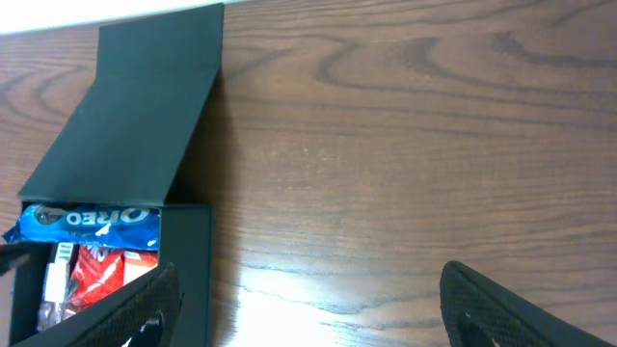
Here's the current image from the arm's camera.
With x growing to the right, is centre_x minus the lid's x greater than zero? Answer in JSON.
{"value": "yes"}
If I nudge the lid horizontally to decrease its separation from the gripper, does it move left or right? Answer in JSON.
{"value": "right"}
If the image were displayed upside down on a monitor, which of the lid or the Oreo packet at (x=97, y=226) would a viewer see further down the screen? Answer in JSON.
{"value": "the lid"}
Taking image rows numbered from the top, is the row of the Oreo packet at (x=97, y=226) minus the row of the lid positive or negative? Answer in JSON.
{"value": "positive"}
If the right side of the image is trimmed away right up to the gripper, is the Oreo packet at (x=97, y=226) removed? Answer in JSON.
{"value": "no"}
